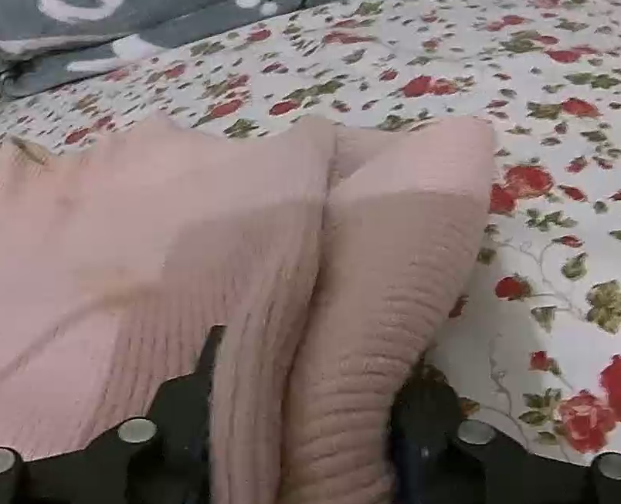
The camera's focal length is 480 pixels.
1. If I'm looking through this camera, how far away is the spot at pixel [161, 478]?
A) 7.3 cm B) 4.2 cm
A) 7.3 cm
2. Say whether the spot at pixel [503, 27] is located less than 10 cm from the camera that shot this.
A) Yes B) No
B) No
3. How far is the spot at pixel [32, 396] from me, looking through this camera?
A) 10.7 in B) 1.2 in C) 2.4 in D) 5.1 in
D) 5.1 in
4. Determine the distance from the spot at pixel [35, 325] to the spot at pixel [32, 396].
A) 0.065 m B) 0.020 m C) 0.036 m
C) 0.036 m
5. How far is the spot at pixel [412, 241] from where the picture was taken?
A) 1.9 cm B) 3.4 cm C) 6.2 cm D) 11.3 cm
D) 11.3 cm
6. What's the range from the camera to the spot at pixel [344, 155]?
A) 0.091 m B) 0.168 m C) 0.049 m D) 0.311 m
B) 0.168 m
